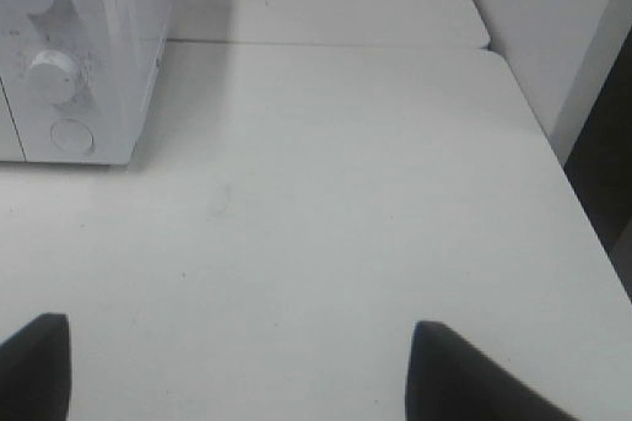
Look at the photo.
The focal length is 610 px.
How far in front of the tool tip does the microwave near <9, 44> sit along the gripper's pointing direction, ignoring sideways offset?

37.9cm

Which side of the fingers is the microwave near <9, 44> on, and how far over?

Left by 17.0cm

